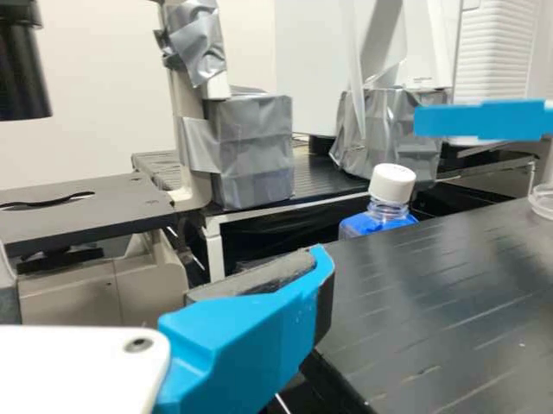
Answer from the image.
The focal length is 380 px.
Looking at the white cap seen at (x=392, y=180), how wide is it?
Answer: Approximately 3.8 cm.
